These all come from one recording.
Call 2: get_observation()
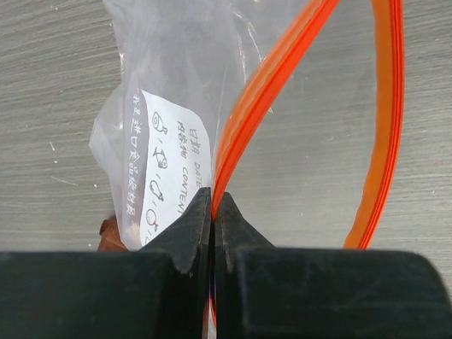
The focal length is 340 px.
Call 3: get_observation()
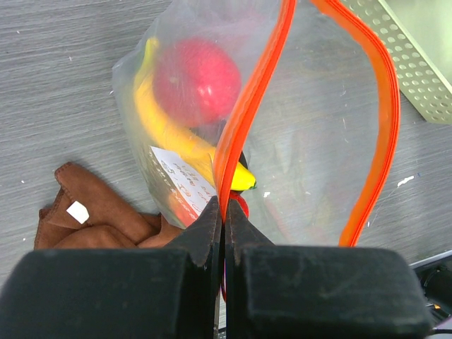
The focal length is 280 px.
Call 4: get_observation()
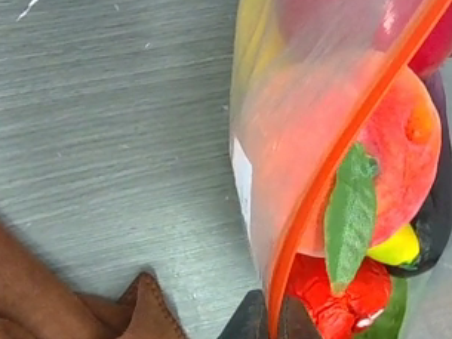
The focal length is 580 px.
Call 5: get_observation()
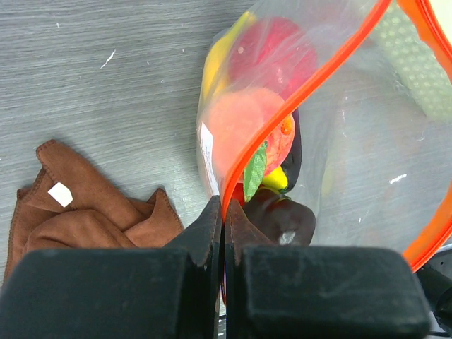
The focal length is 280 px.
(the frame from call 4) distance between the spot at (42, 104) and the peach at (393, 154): 21 centimeters
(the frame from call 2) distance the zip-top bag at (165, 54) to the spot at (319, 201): 19 centimeters
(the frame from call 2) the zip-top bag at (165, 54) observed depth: 30 centimeters
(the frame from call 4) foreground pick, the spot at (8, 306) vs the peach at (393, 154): the peach at (393, 154)
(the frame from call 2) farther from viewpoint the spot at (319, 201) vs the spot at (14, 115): the spot at (14, 115)
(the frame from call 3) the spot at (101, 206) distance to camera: 33 centimeters
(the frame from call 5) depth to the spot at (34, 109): 30 centimeters
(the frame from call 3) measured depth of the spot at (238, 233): 9 centimeters
